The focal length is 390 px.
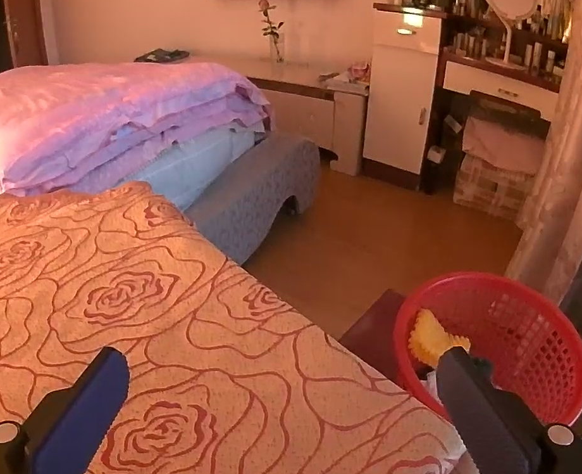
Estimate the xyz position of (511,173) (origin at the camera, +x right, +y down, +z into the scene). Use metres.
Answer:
(0.910, -0.266, 1.415)

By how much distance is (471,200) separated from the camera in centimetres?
154.8

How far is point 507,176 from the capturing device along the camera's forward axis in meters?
1.425

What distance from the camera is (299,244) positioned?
4.399 ft

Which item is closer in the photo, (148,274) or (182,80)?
(148,274)

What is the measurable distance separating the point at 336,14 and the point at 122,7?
6.415 feet

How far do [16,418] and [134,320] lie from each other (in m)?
0.116

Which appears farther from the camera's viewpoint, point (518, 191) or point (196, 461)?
point (518, 191)

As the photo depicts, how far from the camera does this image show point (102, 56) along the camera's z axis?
3.065 meters

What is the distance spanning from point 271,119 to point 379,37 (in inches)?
22.07

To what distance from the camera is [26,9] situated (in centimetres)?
280.8

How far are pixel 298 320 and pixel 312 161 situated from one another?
1.170 metres

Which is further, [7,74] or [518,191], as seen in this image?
[7,74]

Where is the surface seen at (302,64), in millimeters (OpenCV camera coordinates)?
(70, -977, 2064)

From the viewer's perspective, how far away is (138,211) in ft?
1.287

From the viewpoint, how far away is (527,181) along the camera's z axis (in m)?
1.386

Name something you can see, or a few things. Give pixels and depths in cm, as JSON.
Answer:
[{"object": "cosmetics-laden dressing table", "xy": [501, 68], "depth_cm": 118.7}, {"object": "red basket", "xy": [534, 333], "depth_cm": 35.8}]

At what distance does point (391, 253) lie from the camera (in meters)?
1.314
